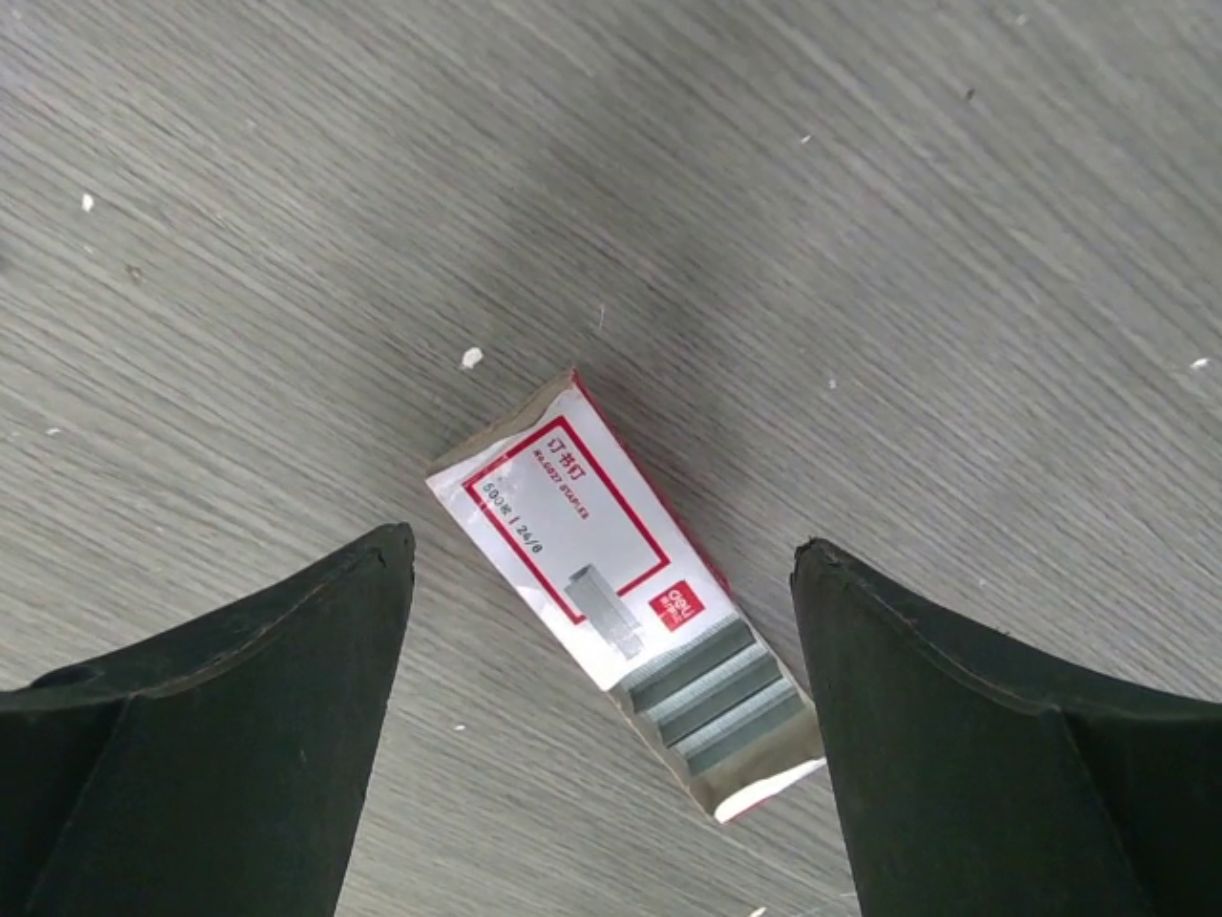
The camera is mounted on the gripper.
The span of the box from edge to edge is 38 mm.
Seen from the camera, the box lies at a depth of 162 mm.
